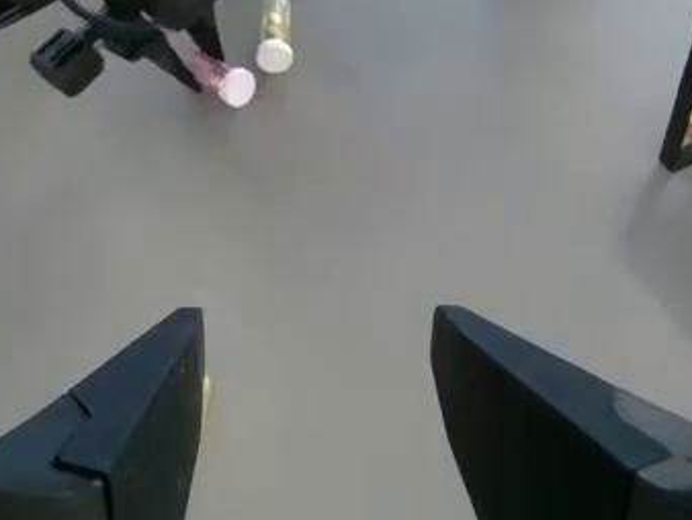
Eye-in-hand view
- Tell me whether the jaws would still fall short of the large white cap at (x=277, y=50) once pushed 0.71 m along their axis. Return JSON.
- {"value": false}
